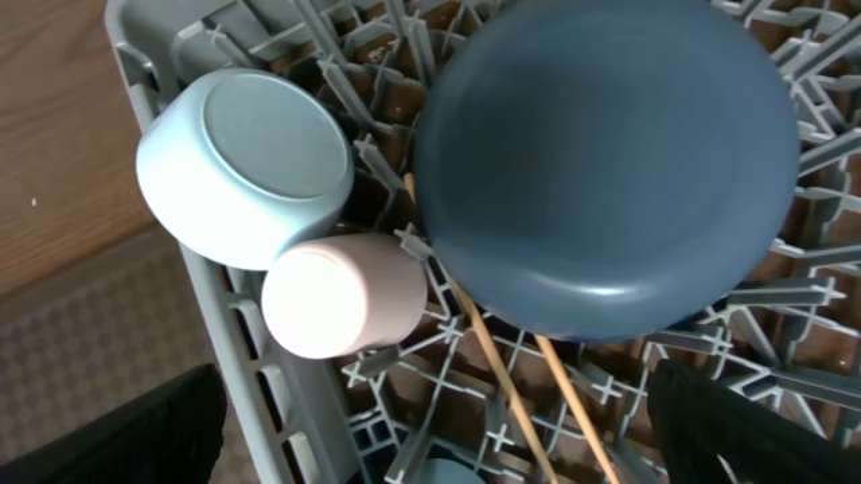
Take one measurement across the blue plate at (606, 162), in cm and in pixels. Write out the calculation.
Actual span ≈ 17.4 cm
Edges: (416, 171), (797, 171)
Apparent span = 797 − 416 = 381 px
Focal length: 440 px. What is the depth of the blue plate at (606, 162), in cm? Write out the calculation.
Depth = focal length × actual span ÷ apparent span = 440 × 17.4 ÷ 381 = 20.1 cm
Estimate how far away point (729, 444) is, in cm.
7.1
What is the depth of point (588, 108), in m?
0.202
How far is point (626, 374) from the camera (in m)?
0.276
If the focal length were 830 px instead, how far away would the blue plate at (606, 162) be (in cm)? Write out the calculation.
Depth = focal length × actual span ÷ apparent span = 830 × 17.4 ÷ 381 = 37.9 cm
